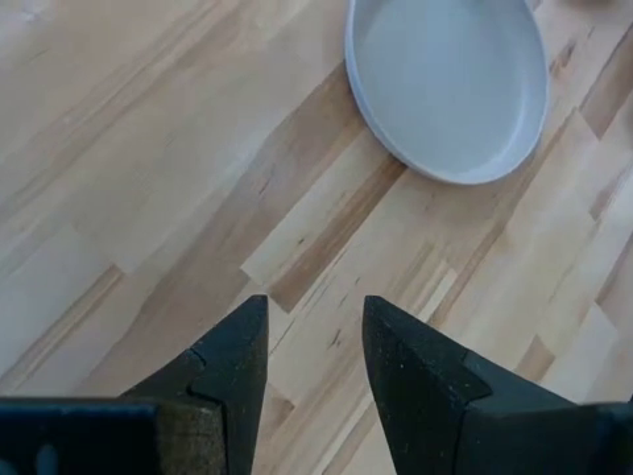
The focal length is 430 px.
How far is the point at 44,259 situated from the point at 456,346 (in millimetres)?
217

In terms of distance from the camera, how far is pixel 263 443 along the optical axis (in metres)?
0.261

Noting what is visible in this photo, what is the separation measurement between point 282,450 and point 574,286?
11.55 inches

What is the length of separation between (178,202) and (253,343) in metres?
0.189

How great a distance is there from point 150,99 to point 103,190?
61 mm

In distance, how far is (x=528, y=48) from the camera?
378 mm

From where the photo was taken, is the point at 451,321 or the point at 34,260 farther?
the point at 451,321

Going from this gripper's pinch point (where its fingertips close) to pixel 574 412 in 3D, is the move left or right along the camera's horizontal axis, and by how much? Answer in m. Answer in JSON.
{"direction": "right", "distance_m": 0.024}

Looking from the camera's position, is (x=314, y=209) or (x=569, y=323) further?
(x=569, y=323)

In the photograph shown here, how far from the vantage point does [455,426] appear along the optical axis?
6.4 cm

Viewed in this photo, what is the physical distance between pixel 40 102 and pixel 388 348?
0.230m

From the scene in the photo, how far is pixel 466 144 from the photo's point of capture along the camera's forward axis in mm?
348

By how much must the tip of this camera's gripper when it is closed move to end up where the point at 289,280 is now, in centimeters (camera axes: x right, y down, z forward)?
(-1.9, 0.8, 16.6)

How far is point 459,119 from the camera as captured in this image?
347 millimetres

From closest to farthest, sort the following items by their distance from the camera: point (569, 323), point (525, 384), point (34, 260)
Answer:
point (525, 384), point (34, 260), point (569, 323)

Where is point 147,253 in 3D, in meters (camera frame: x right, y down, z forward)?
(-0.097, 0.009, 0.238)

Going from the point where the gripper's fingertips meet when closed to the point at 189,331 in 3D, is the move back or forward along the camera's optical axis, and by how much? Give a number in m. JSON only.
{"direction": "forward", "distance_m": 0.136}

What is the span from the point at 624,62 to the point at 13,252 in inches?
21.56

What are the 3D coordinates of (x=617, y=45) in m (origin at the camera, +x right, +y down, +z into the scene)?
(0.294, -0.188, 0.443)

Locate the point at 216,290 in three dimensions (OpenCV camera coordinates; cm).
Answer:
(-6.1, 3.2, 25.4)

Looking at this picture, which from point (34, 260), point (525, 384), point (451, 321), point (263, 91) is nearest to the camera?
point (525, 384)

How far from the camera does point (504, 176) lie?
1.197ft

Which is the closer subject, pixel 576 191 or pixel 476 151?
pixel 476 151

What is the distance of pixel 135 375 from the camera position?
23.1 centimetres

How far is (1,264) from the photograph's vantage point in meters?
0.206

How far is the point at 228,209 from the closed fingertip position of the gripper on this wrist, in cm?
16.5

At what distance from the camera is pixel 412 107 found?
0.326 metres
